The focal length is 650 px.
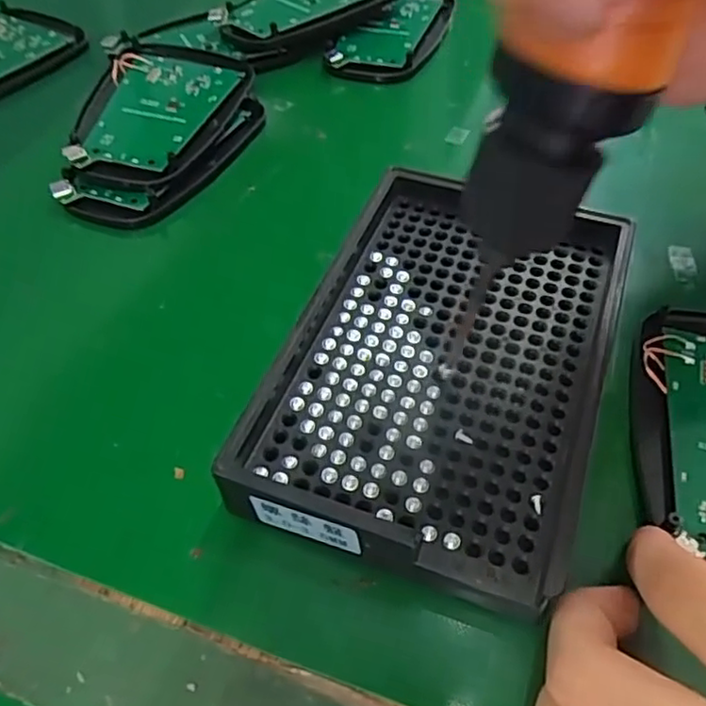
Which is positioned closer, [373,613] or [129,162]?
[373,613]

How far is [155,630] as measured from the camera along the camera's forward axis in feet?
0.543

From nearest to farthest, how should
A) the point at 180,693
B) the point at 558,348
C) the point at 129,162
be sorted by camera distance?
1. the point at 180,693
2. the point at 558,348
3. the point at 129,162

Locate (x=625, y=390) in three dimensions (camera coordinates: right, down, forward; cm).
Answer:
(8.7, 1.2, 20.4)

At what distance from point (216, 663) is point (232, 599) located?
0.052 ft

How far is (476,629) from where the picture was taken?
165 mm

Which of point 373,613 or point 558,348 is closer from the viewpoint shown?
point 373,613

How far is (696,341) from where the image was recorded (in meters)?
0.210

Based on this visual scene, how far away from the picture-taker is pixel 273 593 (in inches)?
6.76

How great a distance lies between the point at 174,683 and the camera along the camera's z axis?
0.513ft

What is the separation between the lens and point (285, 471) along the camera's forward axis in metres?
0.176

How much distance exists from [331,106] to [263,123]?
38mm

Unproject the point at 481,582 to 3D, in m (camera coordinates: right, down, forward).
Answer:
(0.031, 0.056, 0.156)

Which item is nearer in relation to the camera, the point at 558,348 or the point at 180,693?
the point at 180,693

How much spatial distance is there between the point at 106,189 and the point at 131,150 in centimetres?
1.9

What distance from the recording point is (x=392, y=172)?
9.43 inches

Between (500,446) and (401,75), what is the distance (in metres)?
0.217

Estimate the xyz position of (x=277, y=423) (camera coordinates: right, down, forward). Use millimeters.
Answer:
(-22, 20, 186)

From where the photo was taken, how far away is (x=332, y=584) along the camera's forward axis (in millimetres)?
172

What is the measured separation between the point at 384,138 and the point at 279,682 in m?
0.227

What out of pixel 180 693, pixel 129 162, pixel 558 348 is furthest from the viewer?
pixel 129 162

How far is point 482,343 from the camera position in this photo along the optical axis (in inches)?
7.90
